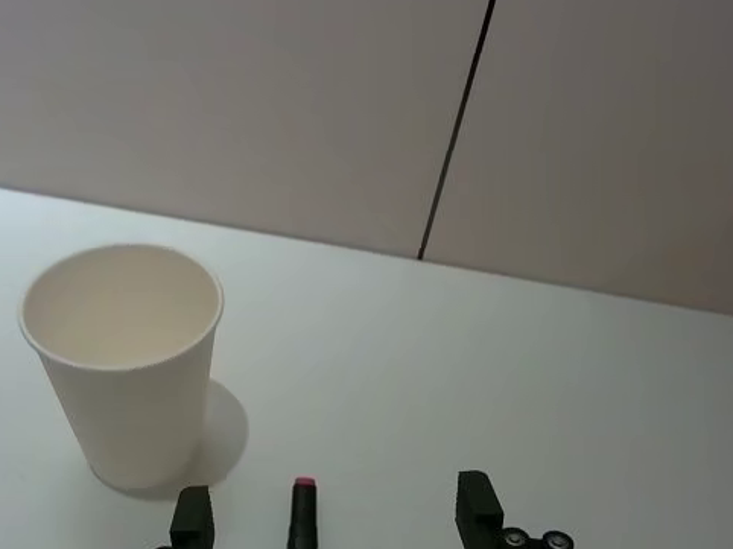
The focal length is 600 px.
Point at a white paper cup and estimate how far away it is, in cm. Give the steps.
Pixel: (119, 320)
Edges: (91, 250), (193, 451)
Span in the image = √((193 - 91)² + (451 - 250)²) = 225 px
Actual span ≈ 11.6 cm
Distance from the camera = focal length · actual span / span in the image = 600 · 11.6 / 225 = 30.9 cm
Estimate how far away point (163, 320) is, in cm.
32.3
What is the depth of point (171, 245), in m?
0.485
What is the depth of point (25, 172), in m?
0.496
